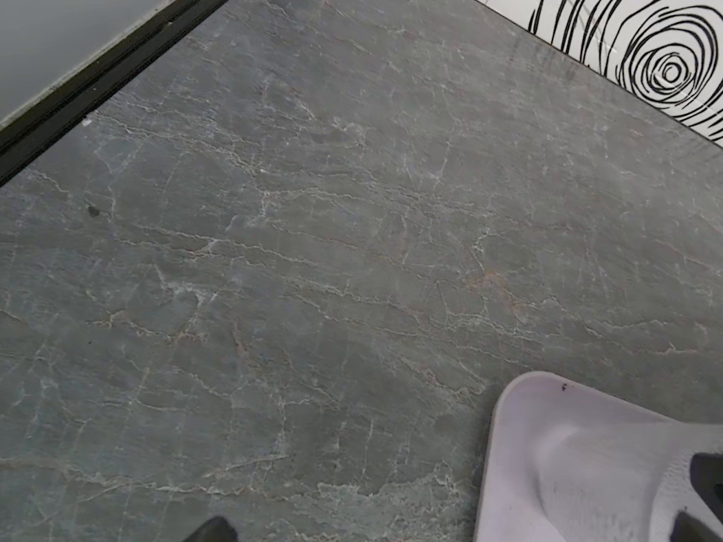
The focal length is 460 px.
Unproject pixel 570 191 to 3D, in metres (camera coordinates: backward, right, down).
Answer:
(-0.362, 0.176, -0.063)

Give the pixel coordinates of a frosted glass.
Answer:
[605, 482]

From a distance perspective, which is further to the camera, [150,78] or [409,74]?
[409,74]

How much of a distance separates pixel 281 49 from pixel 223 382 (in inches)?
9.49

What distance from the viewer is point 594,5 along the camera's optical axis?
45.0 centimetres

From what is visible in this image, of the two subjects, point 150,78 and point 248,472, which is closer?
point 248,472

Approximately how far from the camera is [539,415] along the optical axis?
263mm

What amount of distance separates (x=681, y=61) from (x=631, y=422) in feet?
1.281

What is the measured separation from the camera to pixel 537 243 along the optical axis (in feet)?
1.080

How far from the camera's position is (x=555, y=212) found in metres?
0.347

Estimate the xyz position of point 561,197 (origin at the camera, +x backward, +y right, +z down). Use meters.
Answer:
(-0.356, 0.166, -0.057)

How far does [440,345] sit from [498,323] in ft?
0.147

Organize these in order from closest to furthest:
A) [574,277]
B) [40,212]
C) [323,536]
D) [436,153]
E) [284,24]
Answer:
1. [323,536]
2. [40,212]
3. [574,277]
4. [436,153]
5. [284,24]

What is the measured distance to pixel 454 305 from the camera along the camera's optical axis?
0.293m

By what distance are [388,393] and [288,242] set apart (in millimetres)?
105

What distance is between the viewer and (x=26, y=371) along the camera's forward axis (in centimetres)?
24.5

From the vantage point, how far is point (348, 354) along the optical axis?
269 mm

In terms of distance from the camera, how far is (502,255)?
318 mm
